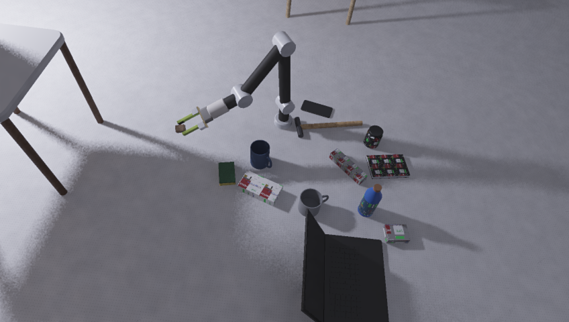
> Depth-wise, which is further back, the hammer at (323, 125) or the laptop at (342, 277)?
hammer
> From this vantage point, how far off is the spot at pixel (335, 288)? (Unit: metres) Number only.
1.27
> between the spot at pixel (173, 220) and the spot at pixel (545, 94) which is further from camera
spot at pixel (545, 94)
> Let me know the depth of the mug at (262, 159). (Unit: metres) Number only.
1.50
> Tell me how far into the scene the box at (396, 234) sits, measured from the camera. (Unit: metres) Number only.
1.39
